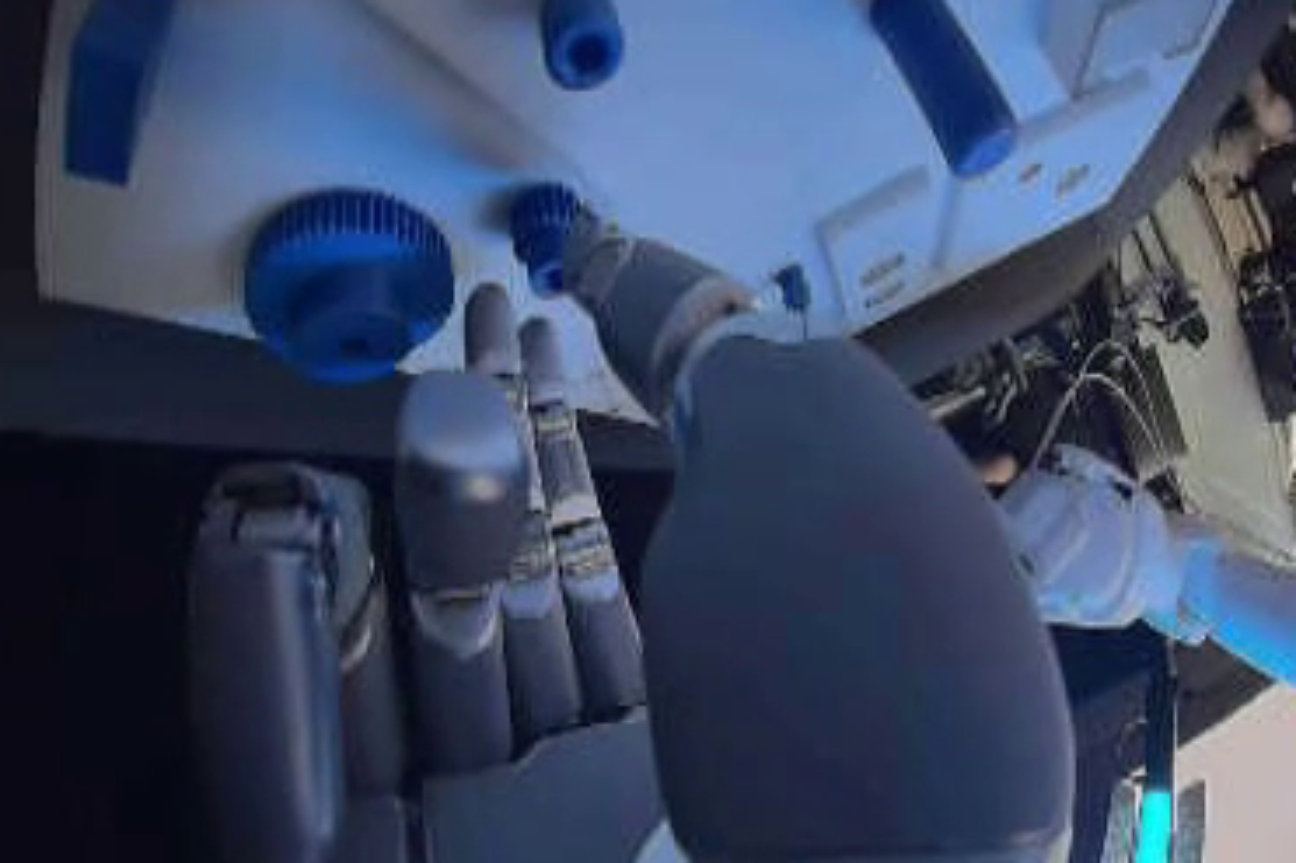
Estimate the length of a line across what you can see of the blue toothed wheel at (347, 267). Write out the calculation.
Real size: about 4.6 cm
Opposite edges: (347, 190), (347, 379)
Size in the image = 379 - 190 = 189 px
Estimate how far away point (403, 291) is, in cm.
11.7
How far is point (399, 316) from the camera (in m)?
0.116
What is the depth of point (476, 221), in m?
0.129
